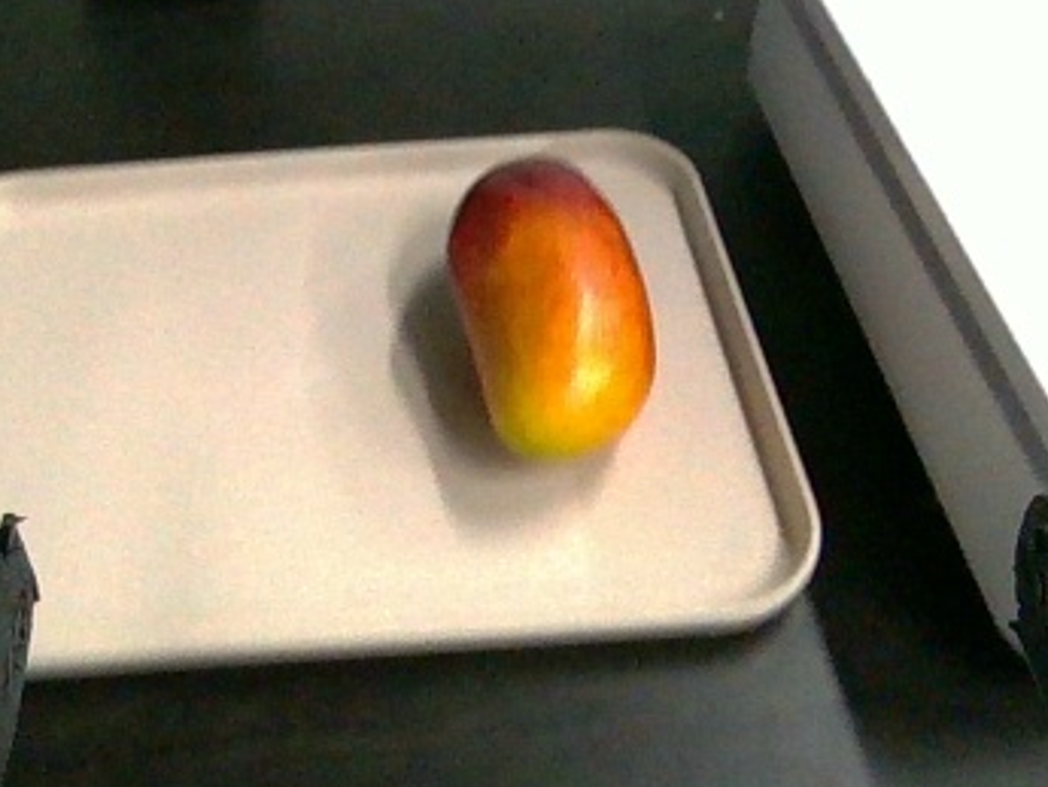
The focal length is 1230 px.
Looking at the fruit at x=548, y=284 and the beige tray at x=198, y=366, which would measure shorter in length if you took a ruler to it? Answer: fruit
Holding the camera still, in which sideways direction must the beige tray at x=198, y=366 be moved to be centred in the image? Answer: right
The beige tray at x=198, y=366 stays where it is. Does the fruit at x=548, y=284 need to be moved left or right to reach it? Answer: left
